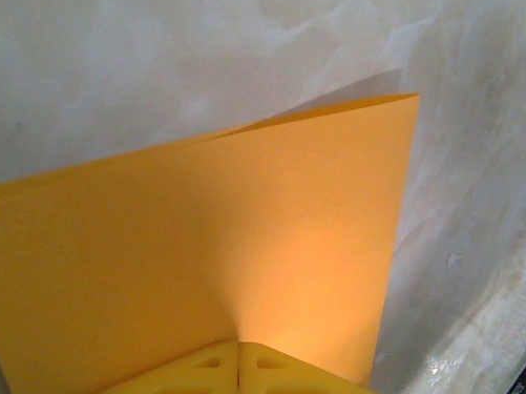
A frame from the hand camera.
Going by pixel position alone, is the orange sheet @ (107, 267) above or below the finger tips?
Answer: Above.
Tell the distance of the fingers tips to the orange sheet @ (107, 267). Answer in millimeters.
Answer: 44 millimeters.
